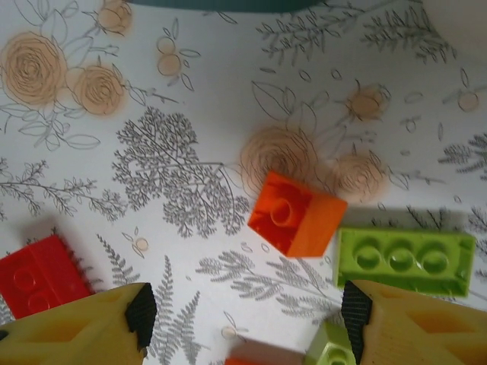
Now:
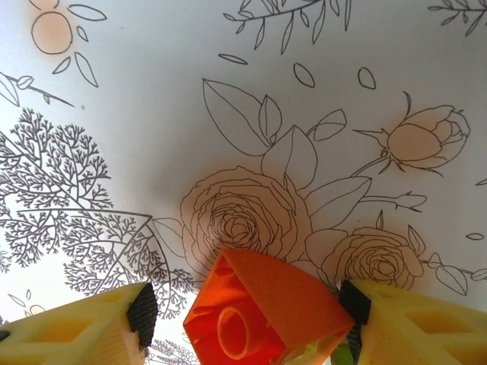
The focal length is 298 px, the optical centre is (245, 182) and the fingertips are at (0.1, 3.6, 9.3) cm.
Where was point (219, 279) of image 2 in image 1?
[270, 189]
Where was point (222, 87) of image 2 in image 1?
[263, 85]
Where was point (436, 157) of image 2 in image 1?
[377, 111]
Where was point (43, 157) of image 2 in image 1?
[157, 134]
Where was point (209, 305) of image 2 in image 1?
[263, 209]
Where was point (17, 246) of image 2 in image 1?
[132, 196]
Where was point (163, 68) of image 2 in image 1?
[230, 77]
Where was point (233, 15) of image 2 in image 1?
[267, 49]
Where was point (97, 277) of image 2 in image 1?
[185, 210]
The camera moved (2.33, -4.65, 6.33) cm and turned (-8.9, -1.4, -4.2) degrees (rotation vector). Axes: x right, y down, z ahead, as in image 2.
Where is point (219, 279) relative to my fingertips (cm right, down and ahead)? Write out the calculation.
Match in image 1: (270, 189)
Lens distortion: small
With the camera's turn undone = (270, 189) rotated by (8.9, 1.4, 4.2) degrees = (279, 145)
Disparity in y = 145 - 279 = -134 px
Pixels from centre = 145 - 182 = -37 px
Depth = (focal length * move down - pixels from centre * move ahead) / disparity = (298 * (-4.65) - (-37) * 6.33) / (-134) = (-1385.7 - (-234.21)) / (-134) = -1151.49 / (-134) = 8.6 cm
Right of the camera = (x - centre x) * depth / focal length = (219 - 245) * 8.6 / 298 = -0.8 cm
Down from the camera = (y - centre y) * depth / focal length = (279 - 182) * 8.6 / 298 = 2.8 cm
Offset = (right, down, depth) - fingertips = (-0.8, 2.8, 8.6) - (0.1, 3.6, 9.3) = (-0.9, -0.8, -0.7) cm
Between the fingers? yes
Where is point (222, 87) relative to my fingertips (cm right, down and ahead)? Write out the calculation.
Match in image 1: (263, 85)
Lens distortion: small
With the camera's turn undone = (263, 85) rotated by (8.9, 1.4, 4.2) degrees = (281, 32)
Disparity in x = 281 - 222 = 59 px
Pixels from centre = 281 - 245 = 36 px
Depth = (focal length * move right - pixels from centre * move ahead) / disparity = (298 * 2.33 - 36 * 6.33) / 59 = (694.34 - 227.88) / 59 = 466.46 / 59 = 7.9 cm
Right of the camera = (x - centre x) * depth / focal length = (222 - 245) * 7.9 / 298 = -0.6 cm
Down from the camera = (y - centre y) * depth / focal length = (87 - 182) * 7.9 / 298 = -2.5 cm
Offset = (right, down, depth) - fingertips = (-0.6, -2.5, 7.9) - (0.1, 3.6, 9.3) = (-0.7, -6.1, -1.4) cm
Between the fingers? no
